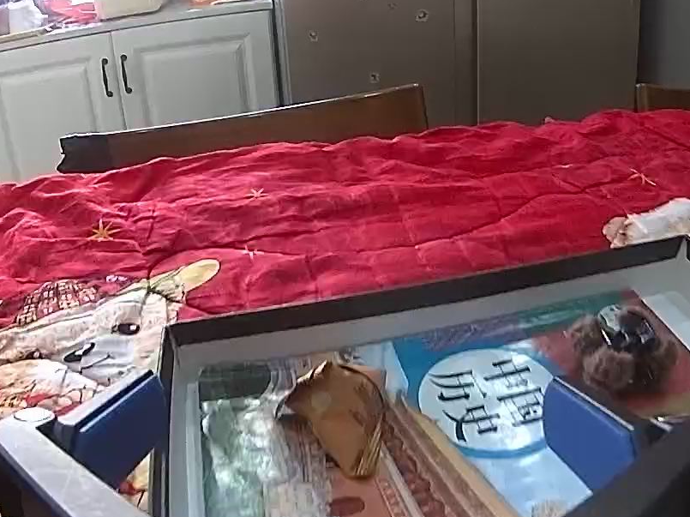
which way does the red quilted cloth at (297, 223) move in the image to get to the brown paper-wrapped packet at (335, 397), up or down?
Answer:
down
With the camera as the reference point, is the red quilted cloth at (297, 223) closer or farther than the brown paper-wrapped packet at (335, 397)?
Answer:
farther
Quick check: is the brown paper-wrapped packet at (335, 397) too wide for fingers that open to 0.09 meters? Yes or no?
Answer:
no
